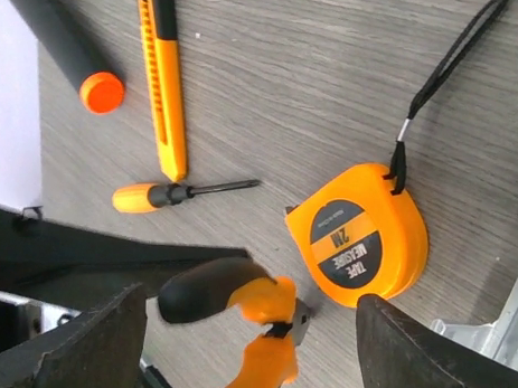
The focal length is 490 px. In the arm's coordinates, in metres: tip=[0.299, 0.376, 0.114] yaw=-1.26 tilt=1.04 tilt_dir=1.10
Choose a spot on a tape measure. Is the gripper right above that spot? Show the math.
Tape measure: at (356, 223)
Where the gripper would land: (396, 260)
Offset right in the image ≈ -0.020 m
Offset up in the image ≈ 0.013 m
Image right, in the arm's axes = (cos(yaw), sin(yaw)) = (cos(-1.26), sin(-1.26)) = (0.306, -0.952)
Image up, in the arm's axes = (-sin(yaw), cos(yaw)) = (0.952, 0.306)
Move = offset right · image right + offset up · image up = -0.020 · (0.306, -0.952) + 0.013 · (0.952, 0.306) = (0.006, 0.023) m
New position = tip + move = (0.299, 0.376) + (0.006, 0.023) = (0.305, 0.399) m
Distance to move = √(0.006² + 0.023²) = 0.024 m
Lined up (within 0.02 m)? 0.024 ≥ 0.02, so no
